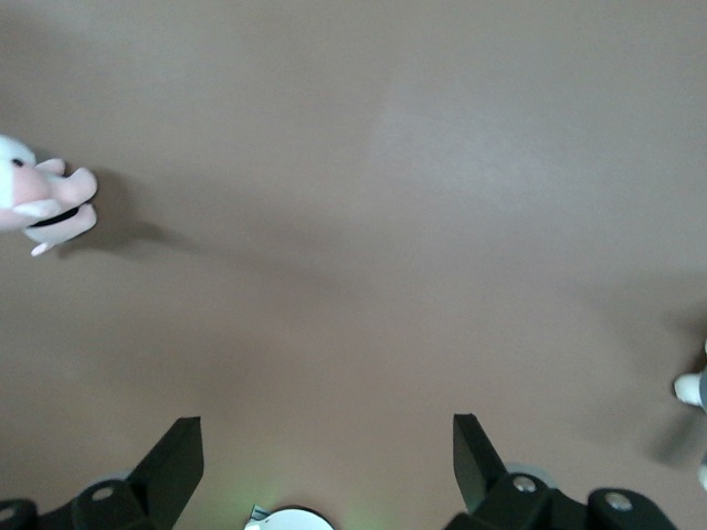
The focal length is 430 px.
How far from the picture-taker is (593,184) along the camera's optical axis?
0.573 m

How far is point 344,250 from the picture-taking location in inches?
24.40

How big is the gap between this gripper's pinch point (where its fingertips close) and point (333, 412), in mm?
537

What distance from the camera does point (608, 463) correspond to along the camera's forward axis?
0.649 metres

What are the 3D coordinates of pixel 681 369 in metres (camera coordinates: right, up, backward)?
(0.469, -0.148, -0.612)

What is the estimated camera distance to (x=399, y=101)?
0.573 m

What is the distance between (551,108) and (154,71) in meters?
0.545

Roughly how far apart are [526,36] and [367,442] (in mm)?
623

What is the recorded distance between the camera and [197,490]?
0.724 meters

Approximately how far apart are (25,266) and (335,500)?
623 mm

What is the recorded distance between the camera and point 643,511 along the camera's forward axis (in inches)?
3.62

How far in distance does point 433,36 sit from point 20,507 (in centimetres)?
60.5

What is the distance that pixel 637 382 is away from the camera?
2.038ft

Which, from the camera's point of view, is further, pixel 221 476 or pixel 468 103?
pixel 221 476

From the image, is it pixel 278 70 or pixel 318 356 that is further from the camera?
pixel 318 356

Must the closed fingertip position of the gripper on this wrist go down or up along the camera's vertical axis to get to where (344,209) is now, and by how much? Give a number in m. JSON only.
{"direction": "up", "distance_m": 0.141}

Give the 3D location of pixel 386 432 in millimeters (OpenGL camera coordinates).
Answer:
(47, -261, -671)

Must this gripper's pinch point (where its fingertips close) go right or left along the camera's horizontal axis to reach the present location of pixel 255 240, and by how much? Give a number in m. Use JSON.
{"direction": "left", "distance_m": 0.137}

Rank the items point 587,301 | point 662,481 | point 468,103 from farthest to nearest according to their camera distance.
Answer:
point 662,481 > point 587,301 > point 468,103

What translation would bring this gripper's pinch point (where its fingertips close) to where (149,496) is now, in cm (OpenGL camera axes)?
(-4.4, -0.1, 5.1)

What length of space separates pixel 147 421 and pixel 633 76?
2.880ft

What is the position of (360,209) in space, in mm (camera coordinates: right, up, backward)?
(6, 81, -606)

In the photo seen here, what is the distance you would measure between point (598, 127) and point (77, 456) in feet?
3.166

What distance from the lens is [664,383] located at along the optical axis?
0.618 m

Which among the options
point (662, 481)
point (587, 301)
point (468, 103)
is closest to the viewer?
point (468, 103)

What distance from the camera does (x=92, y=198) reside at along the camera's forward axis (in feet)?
2.087

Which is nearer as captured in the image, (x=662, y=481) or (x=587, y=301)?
(x=587, y=301)
